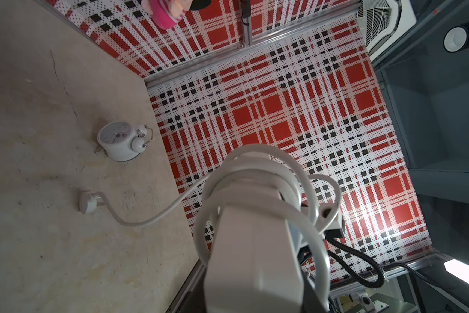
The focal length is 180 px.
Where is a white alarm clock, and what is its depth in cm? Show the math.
Location: (122, 141)
Endpoints: (121, 161), (127, 123)
Size in the image = √((127 − 121)² + (161 − 123)²) = 38 px
Physical size ≈ 8.4 cm
Depth = focal length × physical size ÷ size in the image = 180 × 8.4 ÷ 38 = 39.8 cm
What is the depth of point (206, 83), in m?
0.810
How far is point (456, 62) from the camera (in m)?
2.256
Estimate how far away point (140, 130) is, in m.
0.441
